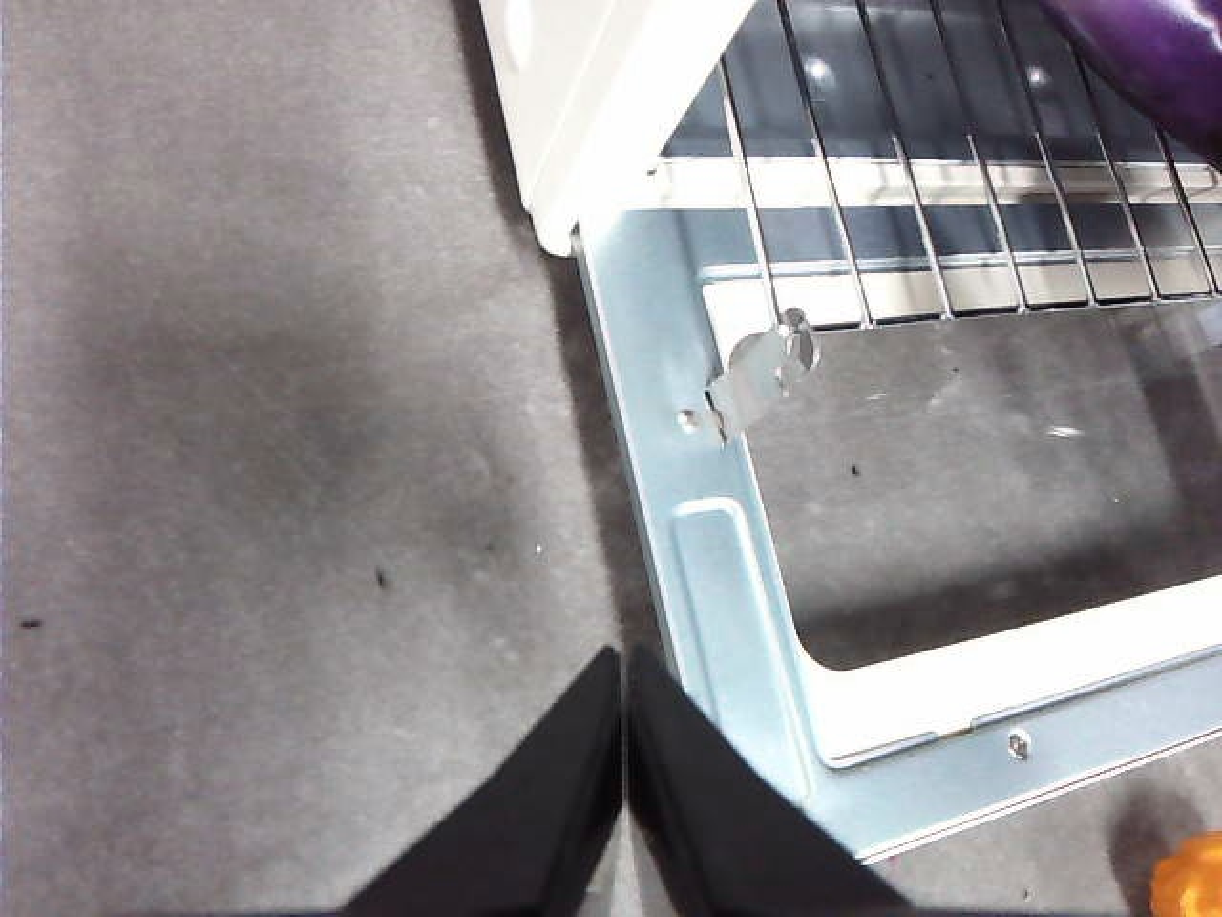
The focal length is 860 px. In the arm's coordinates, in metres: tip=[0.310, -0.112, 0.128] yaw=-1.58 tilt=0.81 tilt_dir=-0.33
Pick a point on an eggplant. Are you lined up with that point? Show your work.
Eggplant: pixel (1165, 58)
Where the gripper would land if it went straight down: (498, 736)
Gap right in the picture ≈ 0.170 m
Gap up in the picture ≈ 0.187 m
Picture right, in the arm's axes = (cos(yaw), sin(yaw)) = (cos(-1.58), sin(-1.58)) = (-0.009, -1.000)
Picture up, in the arm's axes = (-sin(yaw), cos(yaw)) = (1.000, -0.009)
Move = gap right · picture right + gap up · picture up = 0.170 · (-0.009, -1.000) + 0.187 · (1.000, -0.009) = (0.185, -0.172) m
New position = tip + move = (0.310, -0.112) + (0.185, -0.172) = (0.495, -0.284) m
Distance to move = √(0.185² + (-0.172)²) = 0.253 m
Lined up (within 0.02 m)? 0.253 ≥ 0.02, so no
